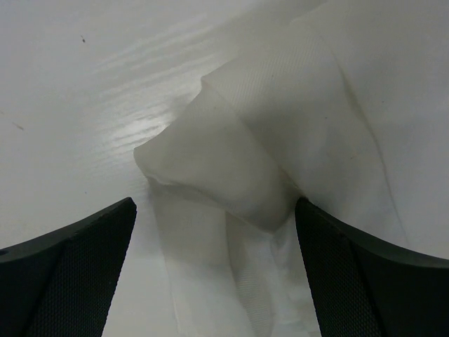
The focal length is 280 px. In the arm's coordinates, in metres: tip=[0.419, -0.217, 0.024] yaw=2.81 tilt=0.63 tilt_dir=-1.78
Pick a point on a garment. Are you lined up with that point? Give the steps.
Garment: at (330, 114)
Going straight down, the gripper lands at: (213, 201)
Gap right in the image ≈ 0.056 m
Gap up in the image ≈ 0.048 m
Image right, in the arm's axes = (cos(yaw), sin(yaw)) = (cos(2.81), sin(2.81)) = (-0.946, 0.326)
Image up, in the arm's axes = (-sin(yaw), cos(yaw)) = (-0.326, -0.946)
Move = gap right × image right + gap up × image up = 0.056 × (-0.946, 0.326) + 0.048 × (-0.326, -0.946) = (-0.069, -0.027) m
New position = tip + move = (0.419, -0.217) + (-0.069, -0.027) = (0.350, -0.244) m
Distance to move = √((-0.069)² + (-0.027)²) = 0.074 m
Lined up (within 0.02 m)? 0.074 ≥ 0.02, so no
